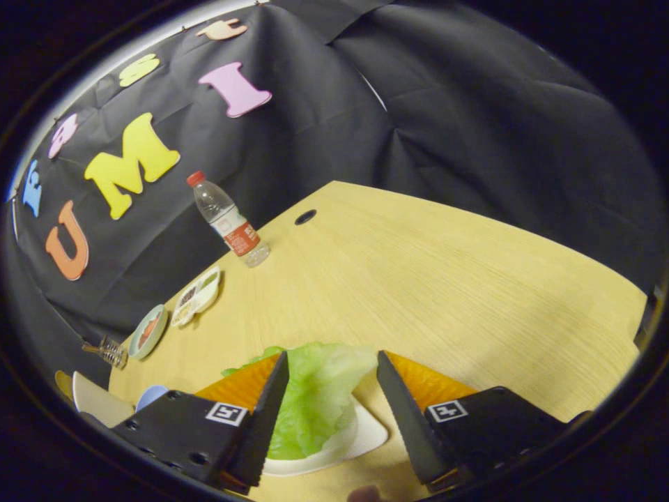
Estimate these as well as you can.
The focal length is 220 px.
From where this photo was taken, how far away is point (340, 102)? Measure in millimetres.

643 mm

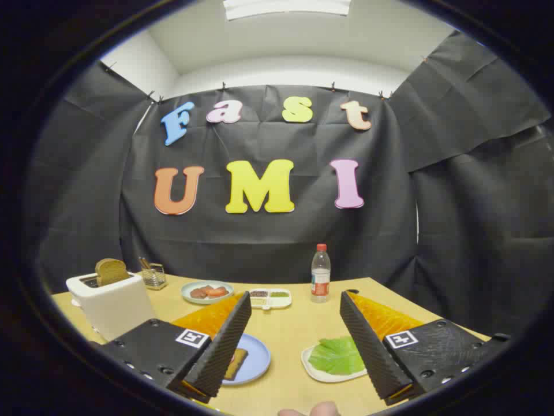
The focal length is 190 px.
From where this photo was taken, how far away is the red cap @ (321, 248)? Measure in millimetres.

563 mm

